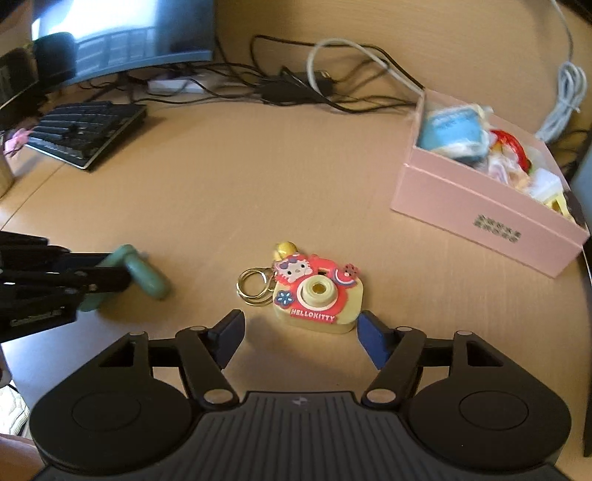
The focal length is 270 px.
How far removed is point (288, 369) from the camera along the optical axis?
0.159 m

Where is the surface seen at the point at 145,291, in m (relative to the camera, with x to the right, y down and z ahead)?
(-0.117, 0.029, 0.177)

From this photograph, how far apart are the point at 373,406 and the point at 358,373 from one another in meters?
0.111

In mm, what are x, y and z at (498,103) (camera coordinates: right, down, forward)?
(294, -228, 307)

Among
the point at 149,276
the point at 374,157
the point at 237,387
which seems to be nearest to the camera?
the point at 237,387

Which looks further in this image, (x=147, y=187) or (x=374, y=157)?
(x=374, y=157)

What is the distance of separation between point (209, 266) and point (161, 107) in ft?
1.255

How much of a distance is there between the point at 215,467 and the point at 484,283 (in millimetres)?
235

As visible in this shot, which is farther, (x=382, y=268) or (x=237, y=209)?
(x=237, y=209)

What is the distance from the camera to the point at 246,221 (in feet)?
0.762

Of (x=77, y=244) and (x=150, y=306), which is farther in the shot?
(x=77, y=244)

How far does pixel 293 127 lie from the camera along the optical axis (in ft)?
1.111

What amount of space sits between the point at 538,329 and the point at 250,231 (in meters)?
0.267

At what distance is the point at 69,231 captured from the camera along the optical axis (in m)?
0.218

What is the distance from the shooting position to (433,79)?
0.333 m

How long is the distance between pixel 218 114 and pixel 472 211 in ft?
1.180

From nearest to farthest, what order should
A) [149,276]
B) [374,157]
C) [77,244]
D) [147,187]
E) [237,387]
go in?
[237,387] < [149,276] < [77,244] < [147,187] < [374,157]

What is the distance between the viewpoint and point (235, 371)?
156mm

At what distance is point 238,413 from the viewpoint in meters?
0.051

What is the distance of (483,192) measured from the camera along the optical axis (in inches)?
7.45

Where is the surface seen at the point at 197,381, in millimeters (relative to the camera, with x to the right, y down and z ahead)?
(-28, 33, 62)

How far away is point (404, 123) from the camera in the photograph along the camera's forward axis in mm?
367

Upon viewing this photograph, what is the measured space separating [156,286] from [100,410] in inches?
5.78
